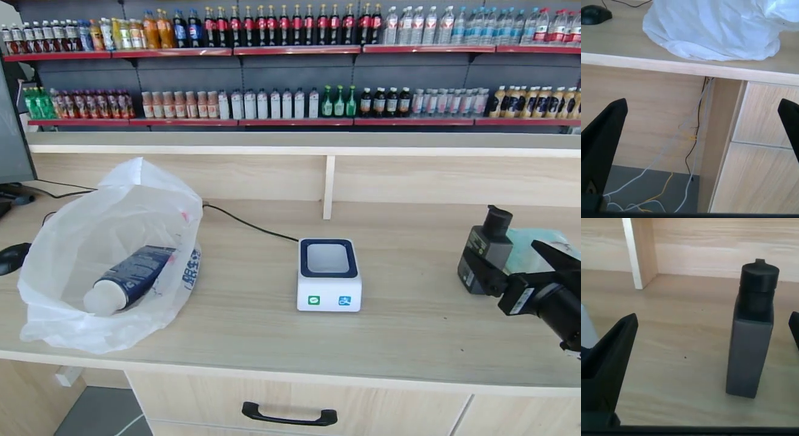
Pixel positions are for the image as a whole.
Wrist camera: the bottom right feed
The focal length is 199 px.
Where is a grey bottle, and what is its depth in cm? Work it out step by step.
Location: (752, 333)
Opposite edges: (732, 325), (772, 330)
Apparent size = √((772 - 732)² + (330 - 325)²) = 40 px
Real size ≈ 3.3 cm
Depth = focal length · real size / apparent size = 199 · 3.3 / 40 = 16.4 cm
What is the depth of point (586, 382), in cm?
7.2
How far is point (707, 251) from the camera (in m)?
0.459
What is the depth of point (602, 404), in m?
0.074
